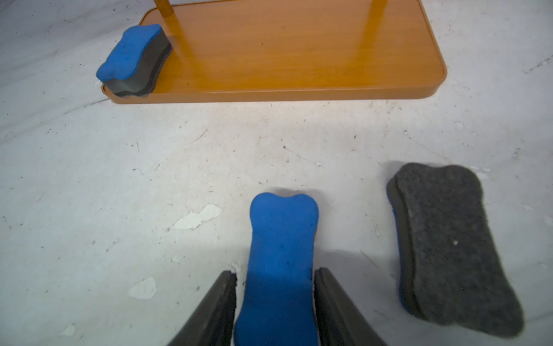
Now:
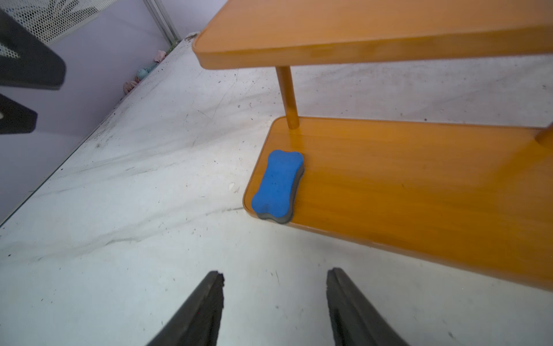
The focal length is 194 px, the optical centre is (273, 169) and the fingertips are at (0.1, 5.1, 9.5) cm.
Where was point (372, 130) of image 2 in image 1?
[243, 6]
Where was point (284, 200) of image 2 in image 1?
[132, 63]
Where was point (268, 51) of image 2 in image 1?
out of view
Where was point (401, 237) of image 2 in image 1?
[253, 83]
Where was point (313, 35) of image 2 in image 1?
out of view
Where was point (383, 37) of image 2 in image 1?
out of view
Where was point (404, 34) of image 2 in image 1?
out of view
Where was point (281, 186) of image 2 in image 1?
[132, 53]
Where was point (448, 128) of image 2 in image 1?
out of view
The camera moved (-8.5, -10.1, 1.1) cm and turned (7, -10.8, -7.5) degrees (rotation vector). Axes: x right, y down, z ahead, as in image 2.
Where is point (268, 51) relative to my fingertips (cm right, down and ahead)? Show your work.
In image 1: out of view, so can't triangulate
Depth by eye ≈ 10.4 cm
Right of the camera ≈ -0.3 cm
Down from the camera ≈ -5.9 cm
Offset = (right, down, depth) − fingertips = (-0.3, -5.9, 10.4) − (0.1, 5.1, 9.5) = (-0.4, -11.0, 0.9) cm
Between the fingers? no
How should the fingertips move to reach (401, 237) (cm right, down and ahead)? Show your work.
In image 1: (253, 83)
Lens distortion: small, but non-square pixels can throw off triangulation
Depth by eye ≈ 16.2 cm
Right of the camera ≈ 10.7 cm
Down from the camera ≈ 5.3 cm
Offset = (right, down, depth) − fingertips = (10.7, 5.3, 16.2) − (0.1, 5.1, 9.5) = (10.6, 0.2, 6.7) cm
Between the fingers? no
